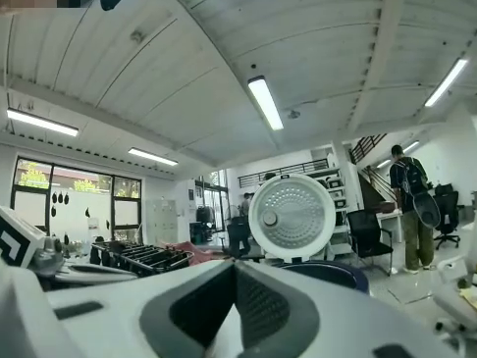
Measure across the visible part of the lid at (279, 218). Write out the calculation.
Actual size ~ 27.2 cm
Opposite edges: (248, 218), (335, 218)
Apparent size = 335 - 248 = 87 px
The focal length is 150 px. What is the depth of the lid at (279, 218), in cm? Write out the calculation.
Distance = focal length * actual size / apparent size = 150 * 27.2 / 87 = 46.9 cm
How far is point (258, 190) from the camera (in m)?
0.482
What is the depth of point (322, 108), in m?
2.344
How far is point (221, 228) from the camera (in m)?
4.714
